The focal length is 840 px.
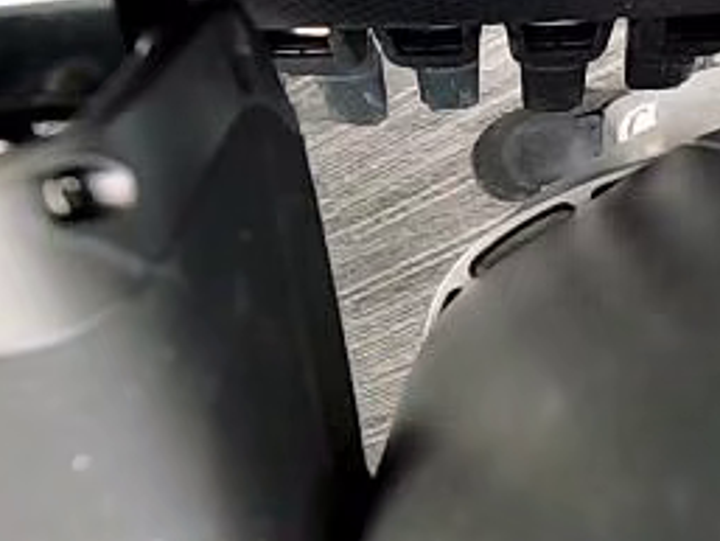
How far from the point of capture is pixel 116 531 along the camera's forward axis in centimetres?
5.3

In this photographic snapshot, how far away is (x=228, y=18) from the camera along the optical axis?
0.208ft

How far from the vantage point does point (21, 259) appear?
0.154ft

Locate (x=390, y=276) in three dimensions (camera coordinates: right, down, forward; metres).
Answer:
(0.028, 0.005, 0.710)

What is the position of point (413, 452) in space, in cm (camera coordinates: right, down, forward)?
(0.7, 2.1, 10.0)

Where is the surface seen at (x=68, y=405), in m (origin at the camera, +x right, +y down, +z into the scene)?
(-0.016, 0.008, 0.050)

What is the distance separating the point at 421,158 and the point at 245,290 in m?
0.62

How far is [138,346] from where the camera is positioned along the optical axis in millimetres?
51

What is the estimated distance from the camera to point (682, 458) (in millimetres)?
84

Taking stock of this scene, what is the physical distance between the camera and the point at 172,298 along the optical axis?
0.172 ft

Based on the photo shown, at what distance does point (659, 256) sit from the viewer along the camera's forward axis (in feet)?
0.42

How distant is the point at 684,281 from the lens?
0.12 metres

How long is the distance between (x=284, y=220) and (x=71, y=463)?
0.02m

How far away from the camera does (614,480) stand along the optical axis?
0.276 ft
